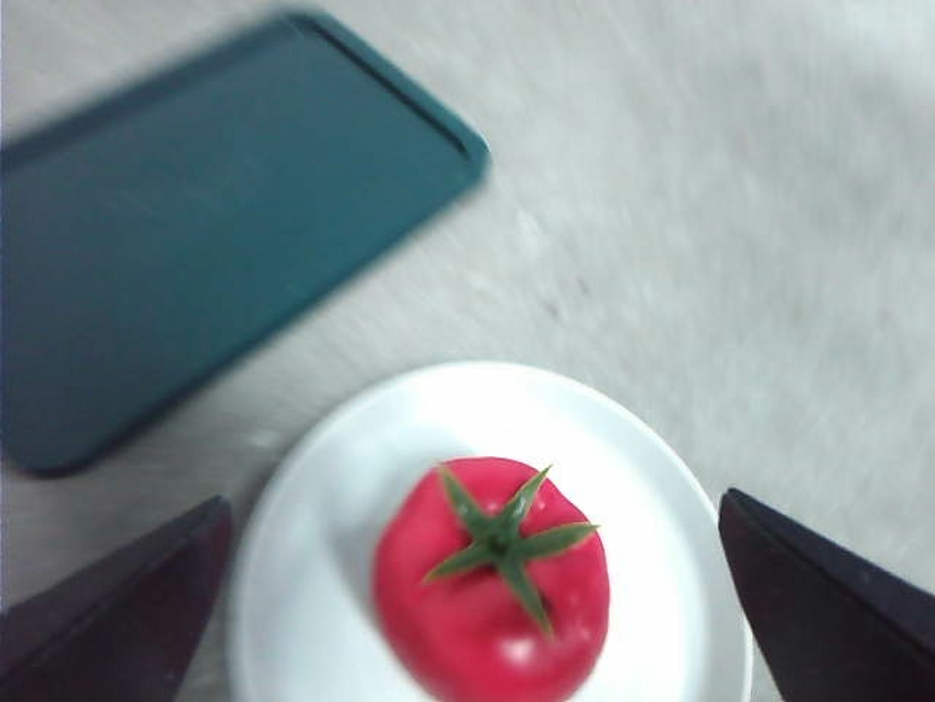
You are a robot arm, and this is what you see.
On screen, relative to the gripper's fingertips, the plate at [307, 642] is lower.
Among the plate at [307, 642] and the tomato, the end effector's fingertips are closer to the tomato.
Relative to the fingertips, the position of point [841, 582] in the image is lower.
